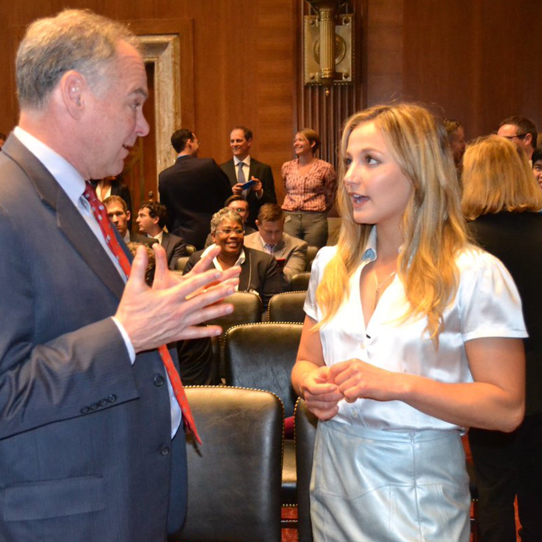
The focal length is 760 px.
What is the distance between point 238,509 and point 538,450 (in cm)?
111

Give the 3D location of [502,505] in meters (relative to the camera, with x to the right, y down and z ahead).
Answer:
(0.84, 0.85, 2.75)

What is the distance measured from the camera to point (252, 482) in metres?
2.47

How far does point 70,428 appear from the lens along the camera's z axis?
4.69 ft

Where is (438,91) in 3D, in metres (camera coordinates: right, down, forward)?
(1.85, -1.97, 8.36)

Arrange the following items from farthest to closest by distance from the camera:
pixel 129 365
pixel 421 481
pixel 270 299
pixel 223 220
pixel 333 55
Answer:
pixel 333 55 > pixel 223 220 > pixel 270 299 > pixel 421 481 > pixel 129 365

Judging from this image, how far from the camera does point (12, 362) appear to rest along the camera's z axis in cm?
131

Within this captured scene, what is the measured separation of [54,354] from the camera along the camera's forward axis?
4.39 feet

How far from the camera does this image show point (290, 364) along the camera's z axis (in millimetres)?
3274

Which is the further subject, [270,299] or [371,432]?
[270,299]

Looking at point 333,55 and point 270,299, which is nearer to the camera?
point 270,299

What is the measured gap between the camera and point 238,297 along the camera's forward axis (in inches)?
161

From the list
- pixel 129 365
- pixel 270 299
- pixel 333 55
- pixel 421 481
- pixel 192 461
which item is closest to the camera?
pixel 129 365

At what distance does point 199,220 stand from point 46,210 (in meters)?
5.76

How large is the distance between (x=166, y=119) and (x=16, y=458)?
310 inches

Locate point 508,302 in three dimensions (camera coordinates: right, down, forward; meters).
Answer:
(0.52, 0.07, 1.67)

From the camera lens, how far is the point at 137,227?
951 centimetres

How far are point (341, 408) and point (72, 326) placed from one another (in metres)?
0.69

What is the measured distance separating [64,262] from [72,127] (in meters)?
0.30

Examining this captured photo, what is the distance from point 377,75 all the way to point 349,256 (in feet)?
22.6

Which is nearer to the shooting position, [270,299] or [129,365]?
[129,365]

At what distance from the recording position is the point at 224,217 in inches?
201

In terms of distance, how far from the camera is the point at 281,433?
8.18 feet
